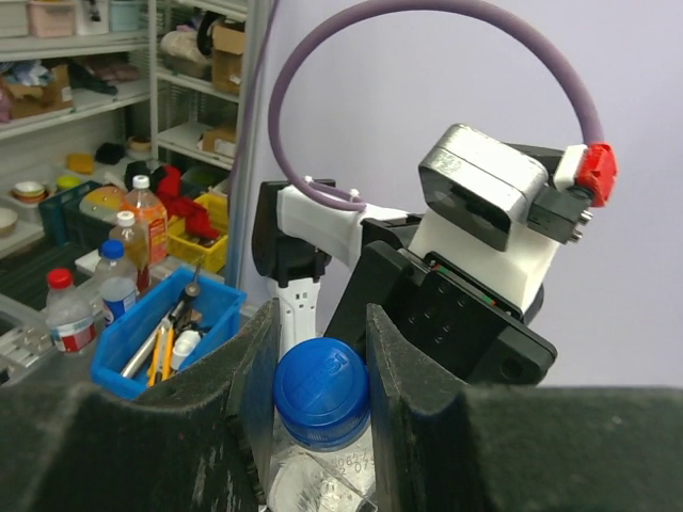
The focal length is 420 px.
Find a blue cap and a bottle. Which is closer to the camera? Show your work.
Blue cap: pixel (321, 384), depth ≈ 11.7 cm
Bottle: pixel (69, 312), depth ≈ 69.8 cm
Compare the depths: 11.7 < 69.8
Closer to the camera: blue cap
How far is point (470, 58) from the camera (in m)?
0.579
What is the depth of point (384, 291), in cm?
18.1
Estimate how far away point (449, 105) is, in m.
0.619
